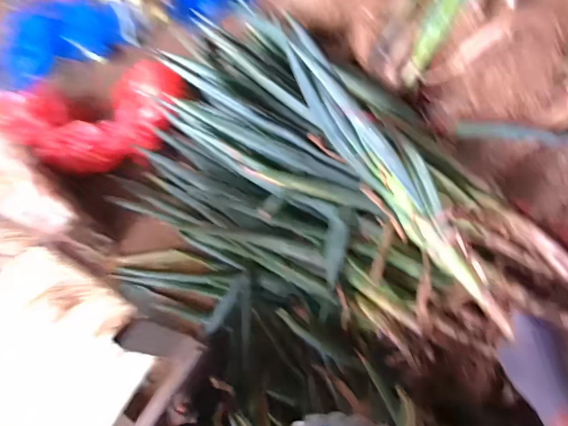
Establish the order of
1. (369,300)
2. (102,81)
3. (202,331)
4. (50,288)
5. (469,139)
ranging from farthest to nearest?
(102,81) > (202,331) > (369,300) > (469,139) > (50,288)

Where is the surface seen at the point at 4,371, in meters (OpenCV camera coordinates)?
(-0.348, 0.195, 0.538)

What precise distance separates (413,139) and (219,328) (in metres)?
0.54

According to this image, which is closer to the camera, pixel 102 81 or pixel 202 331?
pixel 202 331

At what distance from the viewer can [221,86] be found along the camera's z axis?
71.7 cm

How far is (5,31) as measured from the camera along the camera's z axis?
112.0 cm

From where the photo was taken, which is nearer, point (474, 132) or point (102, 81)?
point (474, 132)

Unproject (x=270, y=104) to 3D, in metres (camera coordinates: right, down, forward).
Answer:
(-0.025, -0.222, 0.736)

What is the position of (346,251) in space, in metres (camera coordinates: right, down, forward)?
(0.118, 0.067, 0.676)

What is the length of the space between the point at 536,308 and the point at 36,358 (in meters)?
0.80

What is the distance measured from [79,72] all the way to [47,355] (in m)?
0.91

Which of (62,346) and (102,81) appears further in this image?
(102,81)

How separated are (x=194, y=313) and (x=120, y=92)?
530mm

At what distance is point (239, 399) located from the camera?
71.9 centimetres

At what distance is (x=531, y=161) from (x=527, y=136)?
1.96 inches

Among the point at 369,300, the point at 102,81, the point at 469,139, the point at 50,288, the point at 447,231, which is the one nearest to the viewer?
the point at 447,231

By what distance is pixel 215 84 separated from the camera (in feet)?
2.34

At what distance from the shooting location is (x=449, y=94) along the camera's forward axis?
2.272ft

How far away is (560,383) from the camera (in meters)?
0.38

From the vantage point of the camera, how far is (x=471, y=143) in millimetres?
644

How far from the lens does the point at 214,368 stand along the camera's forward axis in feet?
2.38

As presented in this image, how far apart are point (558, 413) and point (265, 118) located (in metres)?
0.59

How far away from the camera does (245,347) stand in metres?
0.75
